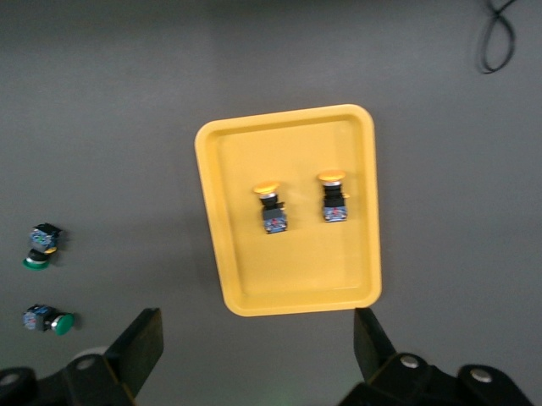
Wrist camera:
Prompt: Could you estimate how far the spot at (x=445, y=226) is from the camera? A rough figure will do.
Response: 0.53 meters

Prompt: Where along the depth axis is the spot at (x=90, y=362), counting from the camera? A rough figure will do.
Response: 0.11 meters

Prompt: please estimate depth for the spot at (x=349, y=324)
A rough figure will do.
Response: 0.60 meters

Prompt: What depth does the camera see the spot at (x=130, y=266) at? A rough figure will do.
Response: 0.60 meters

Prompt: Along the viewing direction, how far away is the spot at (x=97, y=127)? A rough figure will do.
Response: 0.53 meters

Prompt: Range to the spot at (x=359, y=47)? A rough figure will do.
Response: 0.47 meters

